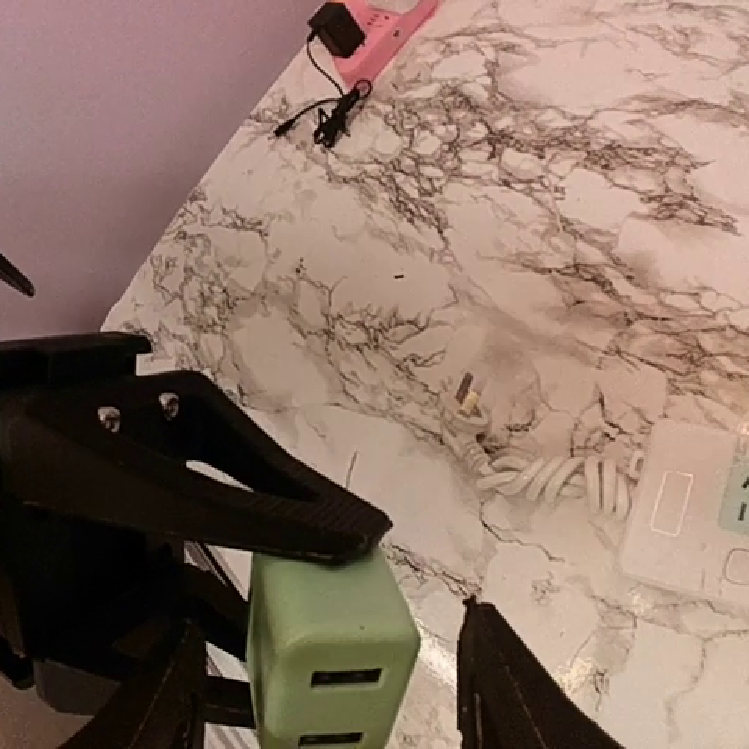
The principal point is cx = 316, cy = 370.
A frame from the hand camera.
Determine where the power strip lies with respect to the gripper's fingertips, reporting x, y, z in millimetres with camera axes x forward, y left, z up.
(94, -185, -14)
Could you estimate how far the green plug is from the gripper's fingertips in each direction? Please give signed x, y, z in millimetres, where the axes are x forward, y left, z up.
(-14, -2, 9)
